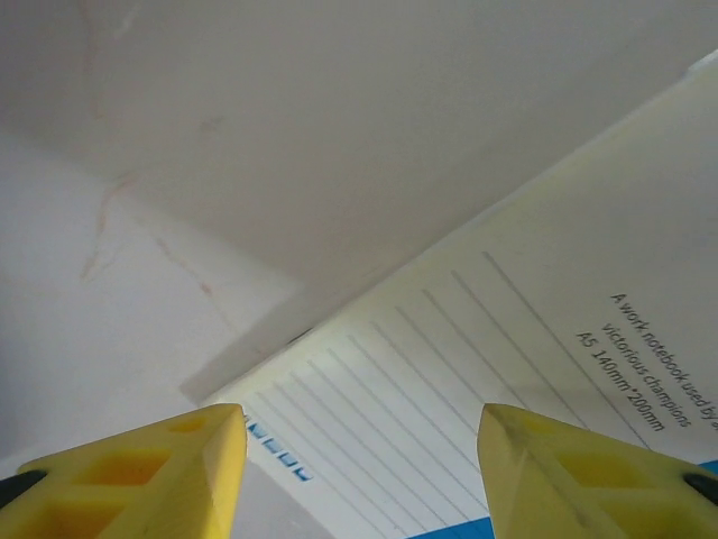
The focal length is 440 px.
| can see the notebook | yep |
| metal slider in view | nope |
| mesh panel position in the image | not in view |
